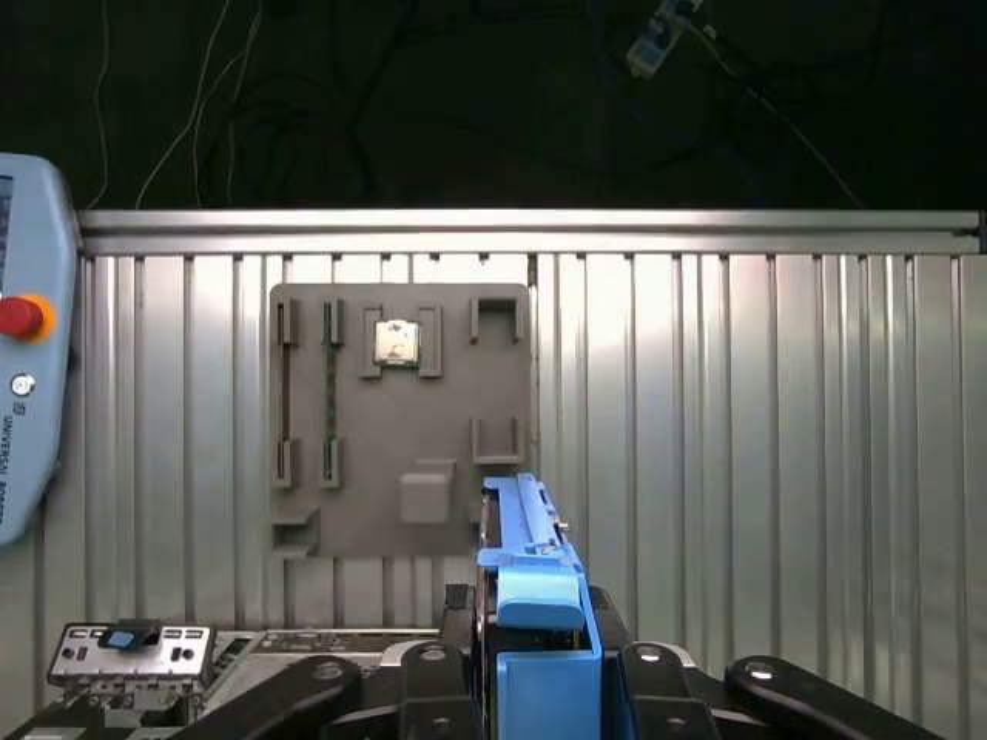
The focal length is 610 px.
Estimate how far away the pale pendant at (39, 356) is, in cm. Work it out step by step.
Actual size ≈ 25.6 cm
Endpoints: (39, 159), (39, 501)
Size in the image = 501 − 159 = 342 px
Distance = focal length × actual size / size in the image = 610 × 25.6 / 342 = 45.7 cm
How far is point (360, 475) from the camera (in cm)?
48.0
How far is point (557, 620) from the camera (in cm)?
12.8
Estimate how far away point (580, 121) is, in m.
1.32
